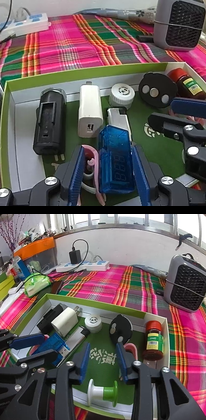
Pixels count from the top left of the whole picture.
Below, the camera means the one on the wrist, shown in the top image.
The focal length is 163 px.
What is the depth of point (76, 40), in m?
0.31
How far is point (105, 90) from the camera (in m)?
0.20
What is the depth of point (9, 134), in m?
0.13
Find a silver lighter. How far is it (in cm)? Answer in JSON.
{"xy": [119, 118], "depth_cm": 16.4}
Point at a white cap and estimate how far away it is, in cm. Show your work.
Location: (122, 94)
Endpoints: (110, 93), (134, 98)
Size in the image = √((134 - 110)² + (98 - 93)²) = 25 px
True size ≈ 2.6 cm
Depth = focal length × true size / size in the image = 163 × 2.6 / 25 = 17.0 cm
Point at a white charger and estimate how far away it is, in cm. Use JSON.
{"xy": [90, 113], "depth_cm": 13.3}
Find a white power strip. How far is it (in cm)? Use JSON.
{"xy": [1, 33], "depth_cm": 29.1}
